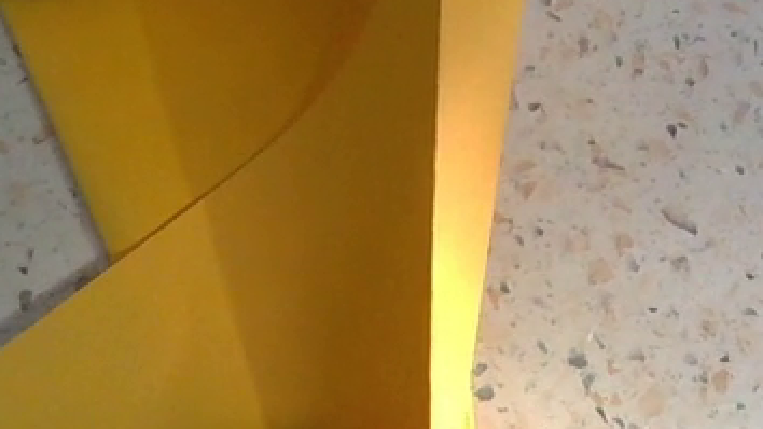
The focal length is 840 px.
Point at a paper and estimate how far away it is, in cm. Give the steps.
Pixel: (272, 78)
Opposite edges: (35, 78), (501, 137)
Span in the image = sqrt((501 - 35)**2 + (137 - 78)**2) = 470 px
Physical span ~ 6.2 cm
Depth = focal length * physical span / span in the image = 840 * 6.2 / 470 = 11.1 cm
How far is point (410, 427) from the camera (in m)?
0.10
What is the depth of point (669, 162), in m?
0.13
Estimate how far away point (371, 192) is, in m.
0.11
